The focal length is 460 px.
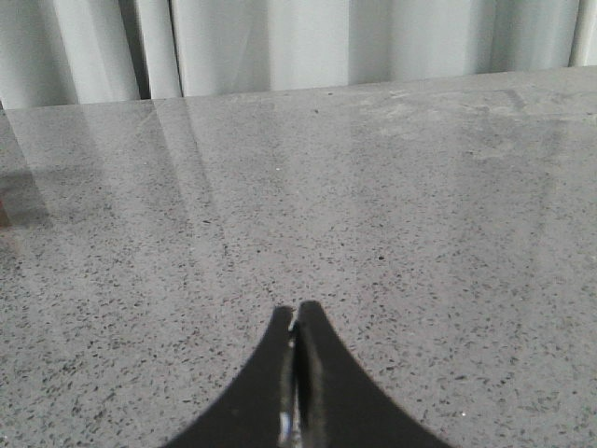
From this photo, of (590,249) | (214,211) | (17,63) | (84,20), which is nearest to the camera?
(590,249)

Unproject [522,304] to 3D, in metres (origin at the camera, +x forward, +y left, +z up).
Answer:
(0.224, -0.110, -0.044)

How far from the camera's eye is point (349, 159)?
40.2 centimetres

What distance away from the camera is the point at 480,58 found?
620 mm

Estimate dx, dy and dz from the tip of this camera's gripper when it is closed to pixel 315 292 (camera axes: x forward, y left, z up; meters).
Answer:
(0.127, -0.008, -0.010)

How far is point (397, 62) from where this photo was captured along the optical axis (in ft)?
2.04

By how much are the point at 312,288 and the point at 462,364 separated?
0.08 metres

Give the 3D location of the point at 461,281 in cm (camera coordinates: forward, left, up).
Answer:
(24.3, -8.7, -3.6)

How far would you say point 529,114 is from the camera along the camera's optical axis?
46.5 centimetres

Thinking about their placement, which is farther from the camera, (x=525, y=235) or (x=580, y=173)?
(x=580, y=173)

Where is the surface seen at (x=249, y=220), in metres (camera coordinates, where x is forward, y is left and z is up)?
(0.318, 0.032, -0.005)

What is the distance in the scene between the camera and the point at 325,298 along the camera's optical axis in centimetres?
23.9

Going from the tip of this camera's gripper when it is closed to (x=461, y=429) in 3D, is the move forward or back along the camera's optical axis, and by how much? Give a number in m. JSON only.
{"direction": "forward", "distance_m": 0.052}

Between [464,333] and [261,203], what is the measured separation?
176 mm

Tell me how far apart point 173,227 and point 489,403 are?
8.69 inches

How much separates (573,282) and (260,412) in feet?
0.72

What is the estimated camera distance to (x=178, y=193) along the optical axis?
367 millimetres

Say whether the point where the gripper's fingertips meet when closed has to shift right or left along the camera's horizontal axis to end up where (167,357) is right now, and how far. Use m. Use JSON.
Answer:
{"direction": "left", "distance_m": 0.061}

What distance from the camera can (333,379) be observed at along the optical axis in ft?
0.26

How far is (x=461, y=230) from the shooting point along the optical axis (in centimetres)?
28.7

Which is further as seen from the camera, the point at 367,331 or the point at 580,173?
the point at 580,173

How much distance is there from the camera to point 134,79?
64.0 centimetres

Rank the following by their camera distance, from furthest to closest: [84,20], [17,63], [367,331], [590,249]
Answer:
[17,63] → [84,20] → [590,249] → [367,331]

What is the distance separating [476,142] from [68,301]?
0.35 meters

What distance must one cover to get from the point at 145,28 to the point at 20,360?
0.49 meters

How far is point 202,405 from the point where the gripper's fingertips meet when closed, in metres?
0.09

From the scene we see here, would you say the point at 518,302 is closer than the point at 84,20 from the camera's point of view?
Yes
